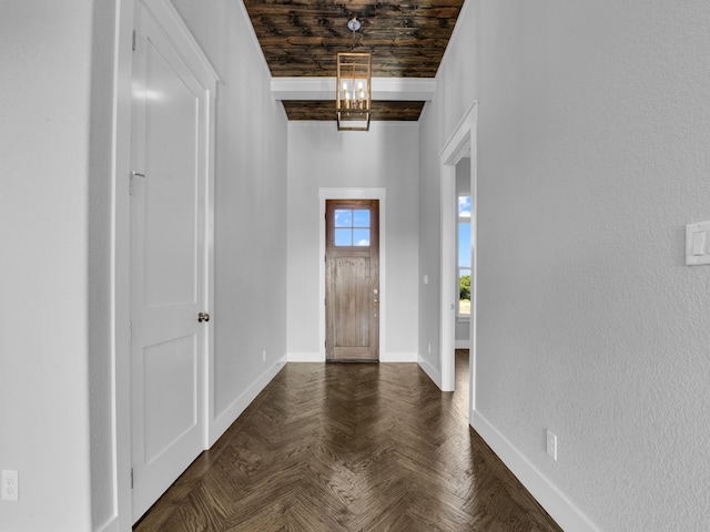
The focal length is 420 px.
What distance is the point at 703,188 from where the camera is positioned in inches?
43.7

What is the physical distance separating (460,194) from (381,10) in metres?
4.07

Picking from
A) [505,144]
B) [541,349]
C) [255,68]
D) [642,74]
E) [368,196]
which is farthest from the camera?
[368,196]

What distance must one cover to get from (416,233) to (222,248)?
10.4 feet

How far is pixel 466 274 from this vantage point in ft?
23.6

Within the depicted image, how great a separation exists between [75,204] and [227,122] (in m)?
1.83

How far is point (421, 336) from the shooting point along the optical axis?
17.5 ft

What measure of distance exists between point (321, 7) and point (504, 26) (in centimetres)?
159

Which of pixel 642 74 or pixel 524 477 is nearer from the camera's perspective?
pixel 642 74

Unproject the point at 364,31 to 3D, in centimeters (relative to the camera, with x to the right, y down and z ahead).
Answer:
(8, -206, 368)

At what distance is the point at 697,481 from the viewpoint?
114 cm

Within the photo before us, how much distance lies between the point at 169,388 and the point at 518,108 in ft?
7.90

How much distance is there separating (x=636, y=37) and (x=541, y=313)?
45.8 inches

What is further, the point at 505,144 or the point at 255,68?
the point at 255,68

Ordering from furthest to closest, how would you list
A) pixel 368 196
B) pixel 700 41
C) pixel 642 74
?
pixel 368 196 > pixel 642 74 > pixel 700 41

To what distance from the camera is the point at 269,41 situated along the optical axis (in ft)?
12.6

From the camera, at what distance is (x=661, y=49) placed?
125cm

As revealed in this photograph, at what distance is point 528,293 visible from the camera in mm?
2154

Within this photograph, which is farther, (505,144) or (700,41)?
(505,144)

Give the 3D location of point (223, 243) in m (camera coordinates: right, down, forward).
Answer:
(-0.94, -0.16, 3.01)

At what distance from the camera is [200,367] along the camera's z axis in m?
2.60

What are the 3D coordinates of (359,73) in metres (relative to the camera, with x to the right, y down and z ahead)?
(0.04, -1.69, 3.68)

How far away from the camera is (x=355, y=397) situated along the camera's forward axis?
3.87 m
